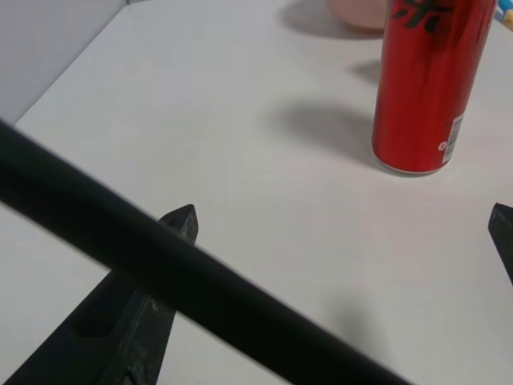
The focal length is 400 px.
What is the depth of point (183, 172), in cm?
28.2
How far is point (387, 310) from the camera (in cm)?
19.9
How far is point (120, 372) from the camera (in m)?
0.071
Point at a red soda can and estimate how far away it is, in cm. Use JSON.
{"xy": [437, 28], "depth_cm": 20.6}
